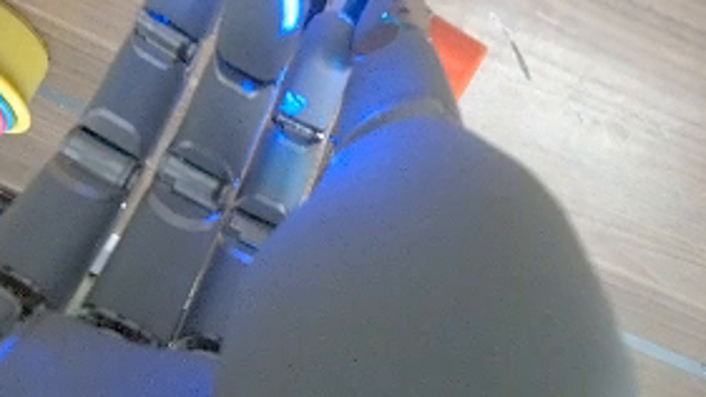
front-most of the surface at column 669, row 312, the surface at column 684, row 189: The surface at column 684, row 189.
3D distance between the surface at column 501, row 64 and the surface at column 601, row 267: 168 mm.
the surface at column 684, row 189 distance from the surface at column 38, row 157: 504 mm.
